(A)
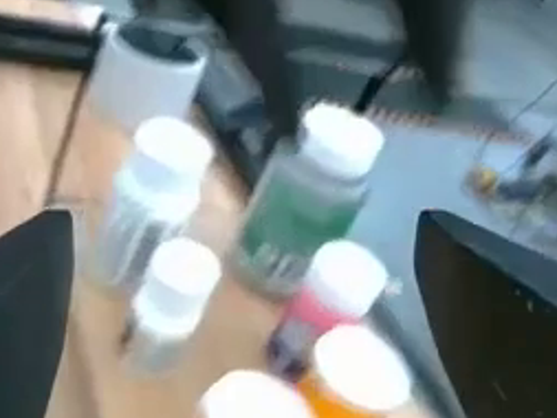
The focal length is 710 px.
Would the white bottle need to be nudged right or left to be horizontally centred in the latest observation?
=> right
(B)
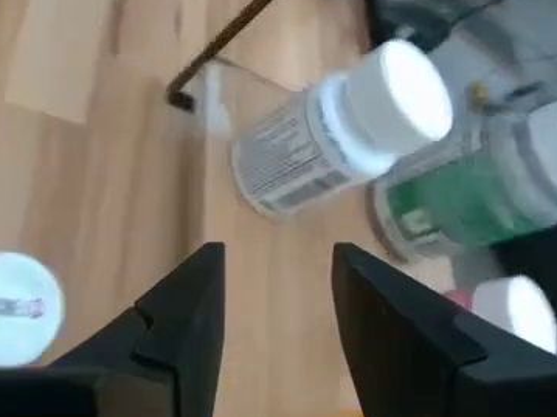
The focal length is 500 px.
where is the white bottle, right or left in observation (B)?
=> right
